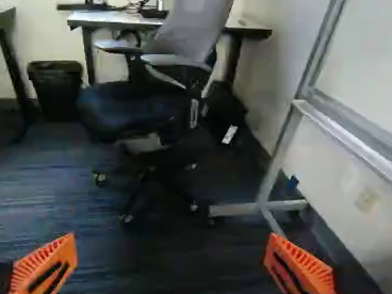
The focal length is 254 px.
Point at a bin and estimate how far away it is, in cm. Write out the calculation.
Pixel: (57, 87)
Endpoints: (54, 61), (54, 120)
Size in pixels = 120 - 61 = 59 px
True size ≈ 46.2 cm
Distance from the camera = focal length * true size / size in pixels = 254 * 46.2 / 59 = 198.9 cm
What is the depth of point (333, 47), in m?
0.796
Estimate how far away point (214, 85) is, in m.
2.287
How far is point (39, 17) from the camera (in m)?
1.821
